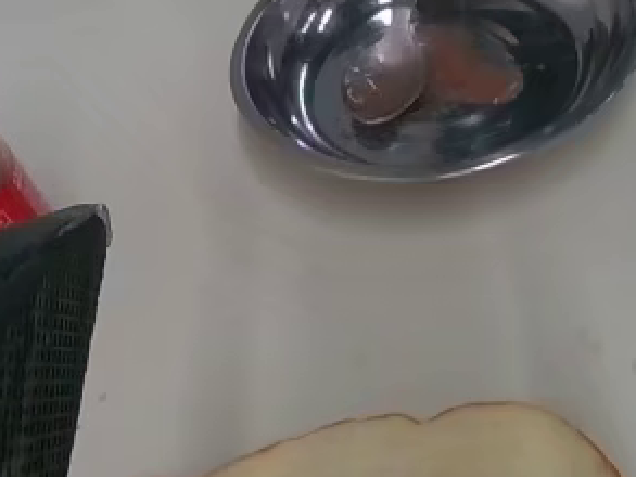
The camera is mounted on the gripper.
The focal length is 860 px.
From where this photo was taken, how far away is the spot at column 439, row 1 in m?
approx. 0.313 meters
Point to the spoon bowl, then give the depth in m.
column 387, row 83, 0.300 meters
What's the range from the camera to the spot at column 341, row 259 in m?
approx. 0.257 meters
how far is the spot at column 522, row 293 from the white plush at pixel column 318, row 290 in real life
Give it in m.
I can't answer that: there isn't a white plush in the photo.
